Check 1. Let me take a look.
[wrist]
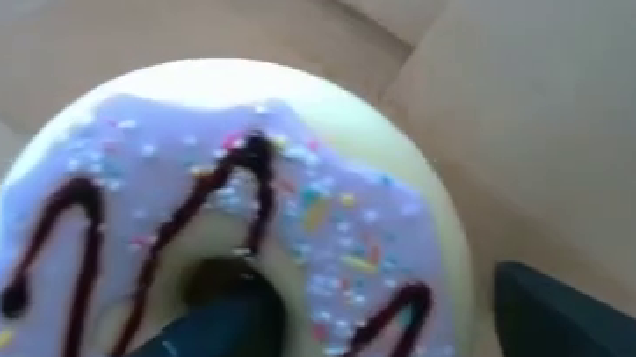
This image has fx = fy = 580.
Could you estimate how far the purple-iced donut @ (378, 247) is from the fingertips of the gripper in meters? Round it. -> 0.03 m
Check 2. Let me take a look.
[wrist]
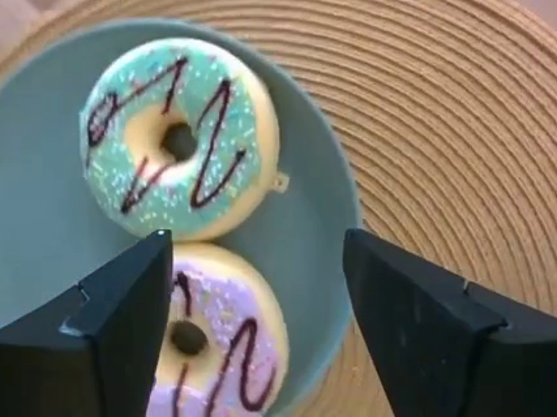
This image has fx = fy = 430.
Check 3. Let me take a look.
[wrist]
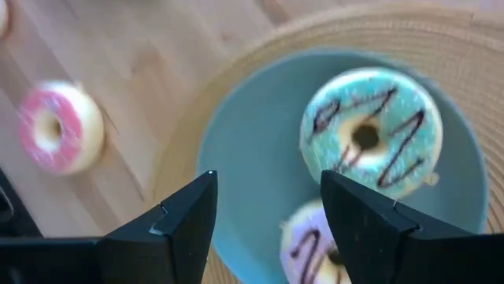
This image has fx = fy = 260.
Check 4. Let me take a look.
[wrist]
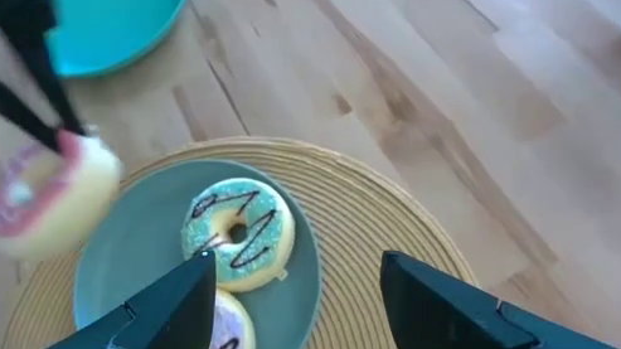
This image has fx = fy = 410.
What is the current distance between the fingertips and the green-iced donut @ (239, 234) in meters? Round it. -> 0.20 m
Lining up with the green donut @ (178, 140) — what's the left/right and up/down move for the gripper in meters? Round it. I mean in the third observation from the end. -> 0.03 m left, 0.01 m up
